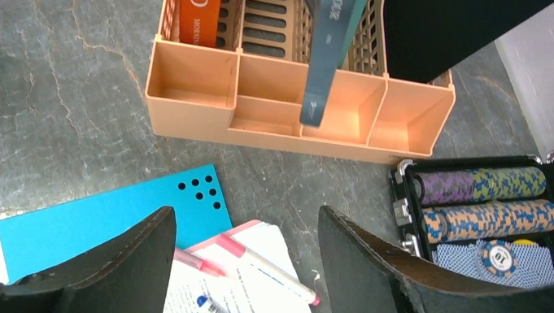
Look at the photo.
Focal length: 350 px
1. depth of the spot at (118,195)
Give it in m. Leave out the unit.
0.343
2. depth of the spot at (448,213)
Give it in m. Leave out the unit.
0.406
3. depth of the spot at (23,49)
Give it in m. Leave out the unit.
0.389
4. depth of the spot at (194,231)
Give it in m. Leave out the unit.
0.355
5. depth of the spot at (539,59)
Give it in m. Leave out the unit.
0.551
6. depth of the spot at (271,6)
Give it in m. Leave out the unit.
0.495
